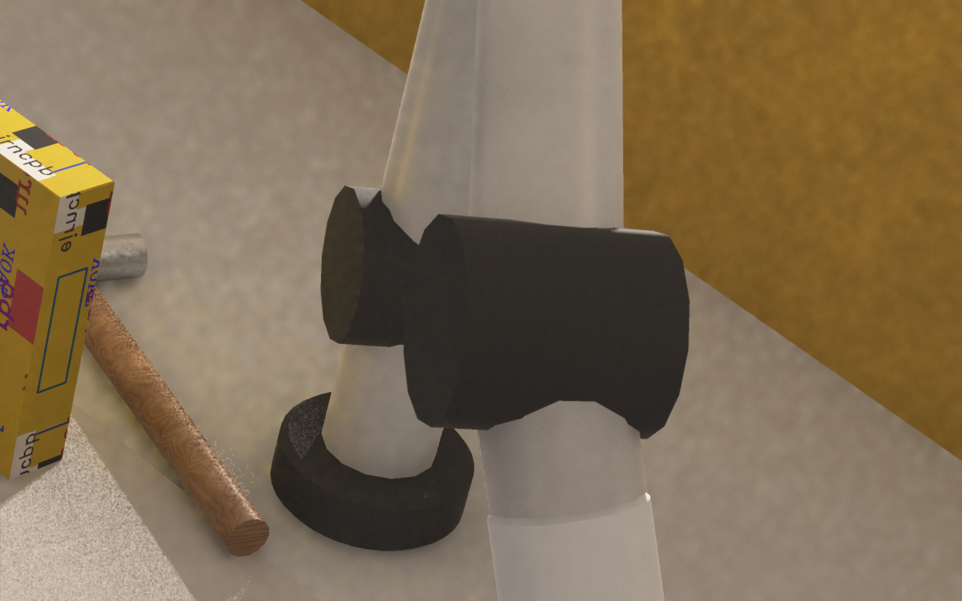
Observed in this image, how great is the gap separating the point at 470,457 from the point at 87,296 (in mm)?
237

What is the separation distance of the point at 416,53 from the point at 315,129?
0.496 metres

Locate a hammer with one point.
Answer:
[166,408]

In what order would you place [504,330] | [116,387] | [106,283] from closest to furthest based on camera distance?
[504,330] < [116,387] < [106,283]

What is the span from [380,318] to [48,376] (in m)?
0.181

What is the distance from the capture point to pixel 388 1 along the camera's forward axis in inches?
81.77

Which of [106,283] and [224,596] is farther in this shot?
[106,283]

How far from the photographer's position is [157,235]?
182.2cm

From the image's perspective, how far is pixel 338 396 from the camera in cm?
159.1

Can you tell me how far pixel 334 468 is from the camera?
1594mm

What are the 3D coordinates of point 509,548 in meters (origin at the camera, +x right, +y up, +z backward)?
(0.011, -0.097, -1.155)

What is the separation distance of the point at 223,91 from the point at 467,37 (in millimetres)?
560

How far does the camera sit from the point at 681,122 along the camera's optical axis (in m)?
1.911

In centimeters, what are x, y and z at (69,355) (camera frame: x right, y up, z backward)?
(-21.7, -2.9, -155.8)

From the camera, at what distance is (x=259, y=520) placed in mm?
1556

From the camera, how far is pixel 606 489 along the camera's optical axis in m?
1.145

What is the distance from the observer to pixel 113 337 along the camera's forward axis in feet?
5.478

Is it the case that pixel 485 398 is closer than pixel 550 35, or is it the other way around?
pixel 485 398
